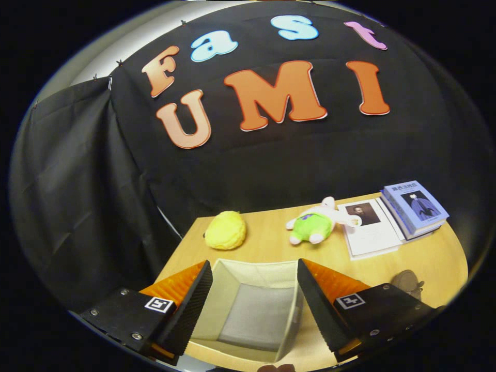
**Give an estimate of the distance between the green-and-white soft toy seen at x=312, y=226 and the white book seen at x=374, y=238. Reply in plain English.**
The 3D distance between the green-and-white soft toy seen at x=312, y=226 and the white book seen at x=374, y=238 comes to 20.5 cm.

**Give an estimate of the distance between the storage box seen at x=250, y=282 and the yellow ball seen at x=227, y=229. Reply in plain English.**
The 3D distance between the storage box seen at x=250, y=282 and the yellow ball seen at x=227, y=229 comes to 24.2 cm.

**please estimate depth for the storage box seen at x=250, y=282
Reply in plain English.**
The storage box seen at x=250, y=282 lies at roughly 40.4 cm from the camera.

